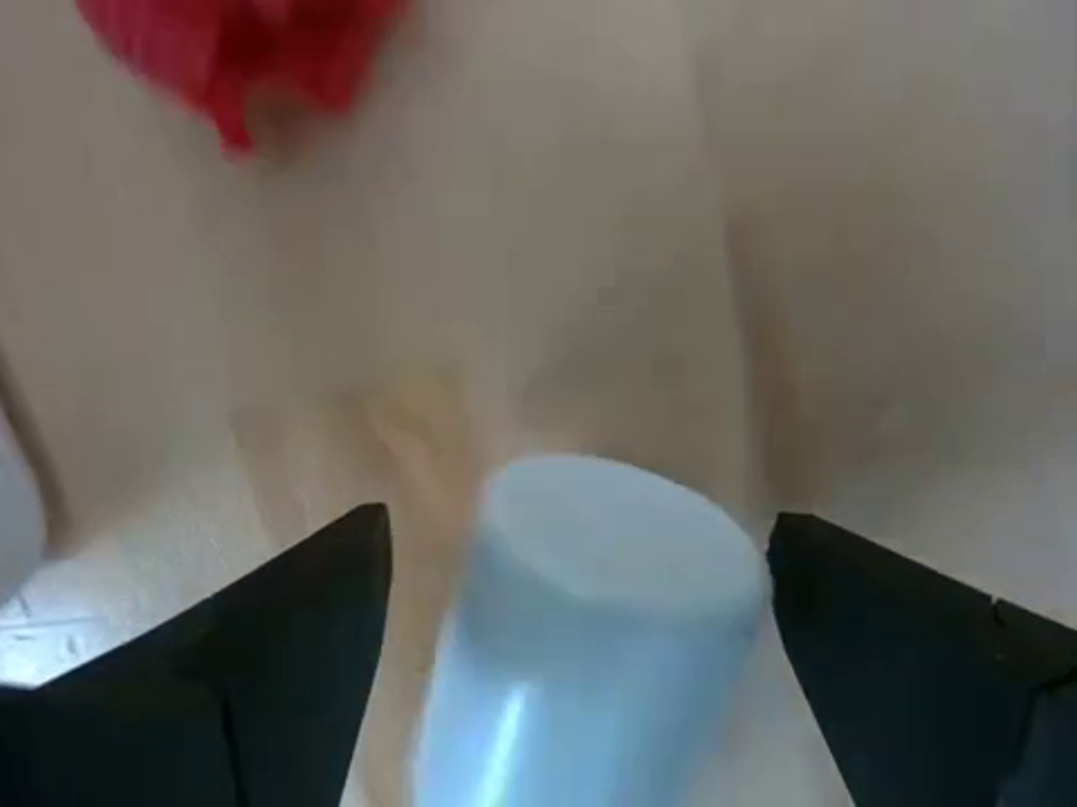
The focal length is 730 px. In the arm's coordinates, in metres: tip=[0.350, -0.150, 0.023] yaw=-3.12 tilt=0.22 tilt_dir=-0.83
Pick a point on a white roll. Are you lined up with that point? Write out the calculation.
White roll: pixel (586, 606)
Spot straight below the gripper: (580, 536)
Offset right in the picture ≈ 0.002 m
Offset up in the picture ≈ -0.003 m
Picture right, in the arm's axes = (cos(yaw), sin(yaw)) = (cos(-3.12), sin(-3.12)) = (-1.000, -0.022)
Picture up, in the arm's axes = (-sin(yaw), cos(yaw)) = (0.022, -1.000)
Move = offset right · picture right + offset up · picture up = 0.002 · (-1.000, -0.022) + (-0.003) · (0.022, -1.000) = (-0.002, 0.003) m
New position = tip + move = (0.350, -0.150) + (-0.002, 0.003) = (0.348, -0.147) m
Length of the move = √((-0.002)² + 0.003²) = 0.004 m
Lined up (within 0.02 m)? 0.004 < 0.02, so yes
